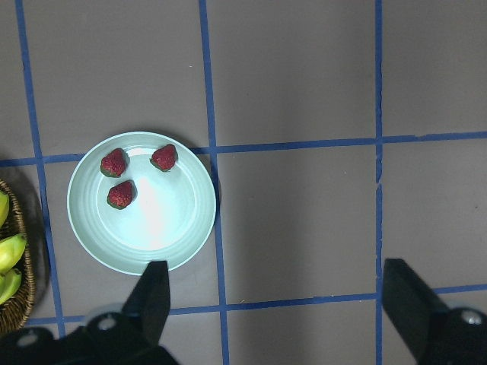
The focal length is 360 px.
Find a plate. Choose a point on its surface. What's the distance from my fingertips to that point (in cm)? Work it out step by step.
Where the fingertips would meet: pixel (275, 267), depth ≈ 15.9 cm
Plate: pixel (166, 224), depth ≈ 49.7 cm
Forward = object depth - fingertip depth = 49.7 - 15.9 = 33.8 cm
Right of the fingertips ≈ -12.8 cm
Down from the fingertips ≈ 2.2 cm
Straight-line distance = sqrt(forward^2 + right^2 + down^2) = sqrt(33.8^2 + (-12.8)^2 + 2.2^2) = 36.2 cm
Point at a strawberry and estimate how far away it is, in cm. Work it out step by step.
Location: (164, 157)
Edge pixels: (156, 166), (175, 147)
Apparent size = sqrt((175 - 156)^2 + (166 - 147)^2) = 27 px
Physical size ≈ 3.5 cm
Distance from the camera = focal length * physical size / apparent size = 360 * 3.5 / 27 = 46.7 cm
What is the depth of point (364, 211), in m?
0.517
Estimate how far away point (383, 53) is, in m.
0.489
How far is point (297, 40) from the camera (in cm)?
48.1
